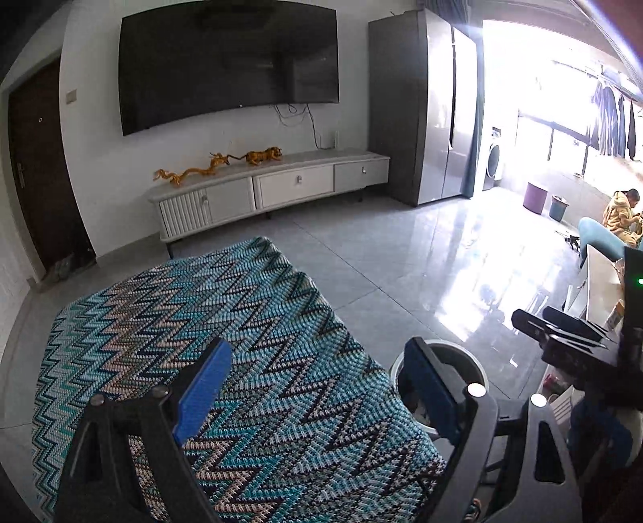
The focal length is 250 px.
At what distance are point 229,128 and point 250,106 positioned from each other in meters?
0.206

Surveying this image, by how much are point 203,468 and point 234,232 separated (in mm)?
1535

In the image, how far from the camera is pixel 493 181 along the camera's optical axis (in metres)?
2.618

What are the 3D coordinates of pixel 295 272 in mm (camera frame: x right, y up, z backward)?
(-38, -2, -424)

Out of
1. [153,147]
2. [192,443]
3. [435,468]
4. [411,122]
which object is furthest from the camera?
[411,122]

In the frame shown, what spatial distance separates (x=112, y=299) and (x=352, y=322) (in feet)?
2.690

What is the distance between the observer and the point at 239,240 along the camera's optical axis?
4.842 feet

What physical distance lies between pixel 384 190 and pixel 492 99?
177.1 centimetres

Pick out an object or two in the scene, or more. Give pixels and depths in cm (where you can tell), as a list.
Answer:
- TV cabinet [281,189]: 155.2 cm
- blue zigzag cloth [225,322]: 34.2 cm
- fridge [434,109]: 143.2 cm
- person [623,213]

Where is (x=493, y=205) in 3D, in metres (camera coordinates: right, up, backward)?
(1.932, 0.716, -2.150)

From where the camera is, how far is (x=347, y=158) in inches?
66.79

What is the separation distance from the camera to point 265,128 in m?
1.527

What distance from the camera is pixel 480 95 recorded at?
1603 millimetres

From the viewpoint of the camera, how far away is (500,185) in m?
2.856

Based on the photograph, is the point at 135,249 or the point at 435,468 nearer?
the point at 435,468

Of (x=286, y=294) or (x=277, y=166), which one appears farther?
(x=277, y=166)

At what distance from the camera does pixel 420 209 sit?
1903 millimetres

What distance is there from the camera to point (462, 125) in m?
1.689
